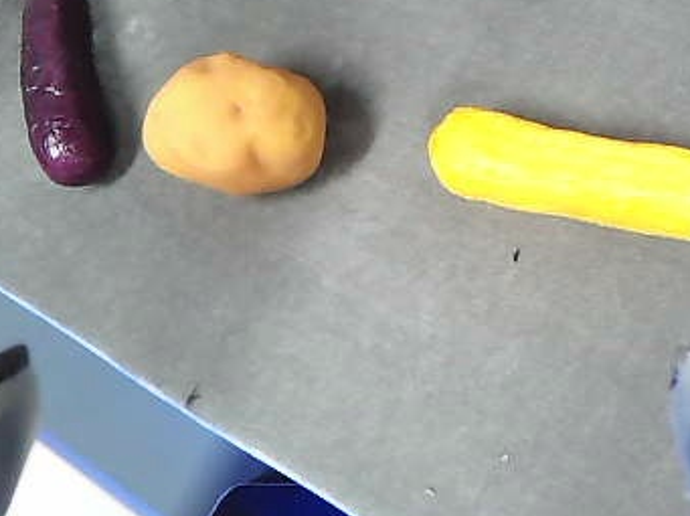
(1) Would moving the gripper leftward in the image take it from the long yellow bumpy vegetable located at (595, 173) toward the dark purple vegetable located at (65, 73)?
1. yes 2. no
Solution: 1.
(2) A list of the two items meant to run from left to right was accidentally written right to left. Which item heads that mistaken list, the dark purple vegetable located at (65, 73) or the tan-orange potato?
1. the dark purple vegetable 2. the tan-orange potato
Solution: 2.
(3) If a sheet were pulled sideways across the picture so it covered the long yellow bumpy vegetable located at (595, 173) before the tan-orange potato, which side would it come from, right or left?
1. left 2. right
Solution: 2.
